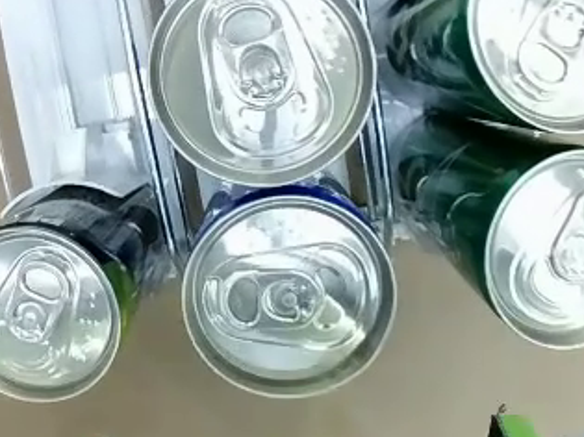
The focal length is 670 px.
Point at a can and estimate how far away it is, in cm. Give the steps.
Location: (262, 62)
Edge pixels: (151, 73), (373, 73)
Apparent size = 373 - 151 = 222 px
Real size: about 5.0 cm
Distance = focal length * real size / apparent size = 670 * 5.0 / 222 = 15.1 cm
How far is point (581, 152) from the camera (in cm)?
14.8
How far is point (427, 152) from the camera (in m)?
0.238
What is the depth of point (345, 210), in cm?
15.4
